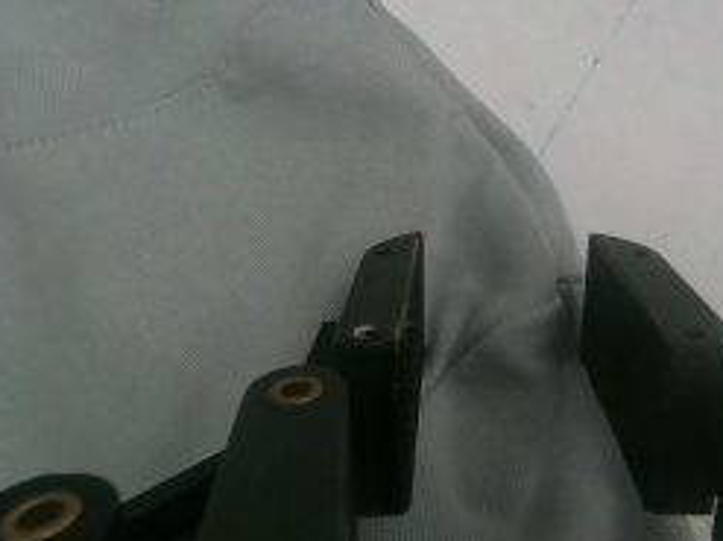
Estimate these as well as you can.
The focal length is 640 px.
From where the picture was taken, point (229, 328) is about 9.8cm away.
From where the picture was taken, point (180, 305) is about 10.0cm away.
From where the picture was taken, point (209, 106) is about 11.9cm away.
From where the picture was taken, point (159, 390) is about 9.5cm away.
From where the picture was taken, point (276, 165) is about 11.1cm away.
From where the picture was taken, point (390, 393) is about 7.2cm away.
